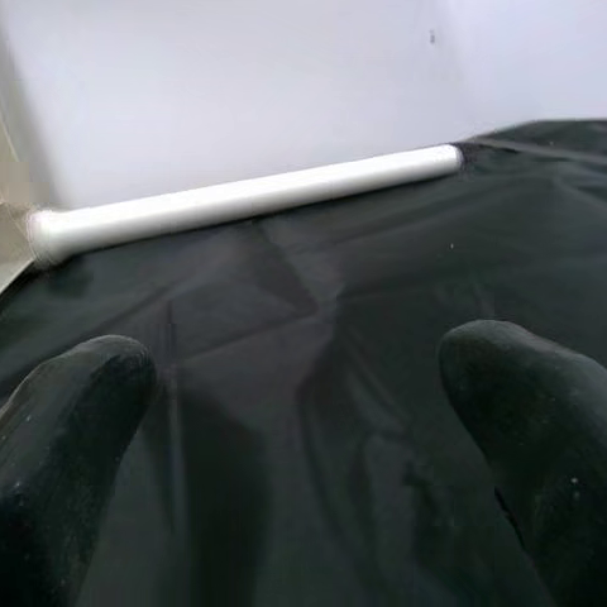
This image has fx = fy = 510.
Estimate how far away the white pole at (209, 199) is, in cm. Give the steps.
Physical size: about 42.0 cm
Edges: (31, 240), (449, 145)
Size in pixels = sqrt((449 - 31)^2 + (240 - 145)^2) = 429 px
Depth = focal length * physical size / size in pixels = 510 * 42.0 / 429 = 49.9 cm
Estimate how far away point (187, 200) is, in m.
0.508
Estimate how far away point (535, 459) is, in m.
0.073
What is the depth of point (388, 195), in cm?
53.2
